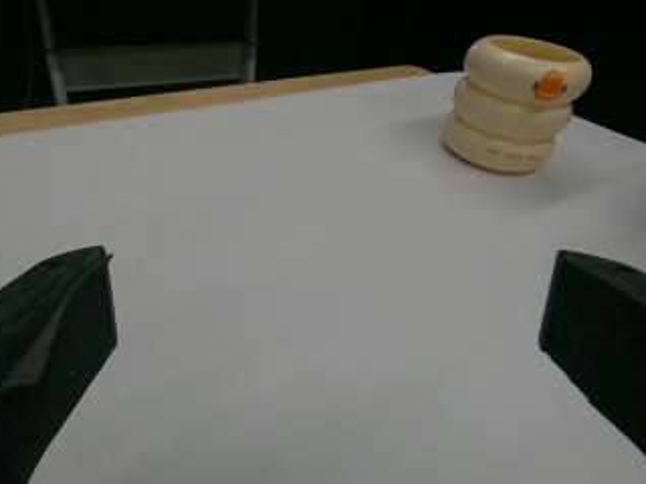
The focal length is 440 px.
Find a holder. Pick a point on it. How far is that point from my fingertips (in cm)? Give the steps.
Where the fingertips would meet: pixel (322, 271), depth ~ 11.4 cm
Holder: pixel (515, 103), depth ~ 36.1 cm
Forward = object depth - fingertip depth = 36.1 - 11.4 = 24.7 cm
Right of the fingertips ~ 18.2 cm
Down from the fingertips ~ -12.2 cm
Distance = sqrt(forward**2 + right**2 + down**2) = sqrt(24.7**2 + 18.2**2 + (-12.2)**2) = 33.0 cm
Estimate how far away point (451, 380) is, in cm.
21.9
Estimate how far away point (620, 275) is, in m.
0.078
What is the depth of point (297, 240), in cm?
29.5
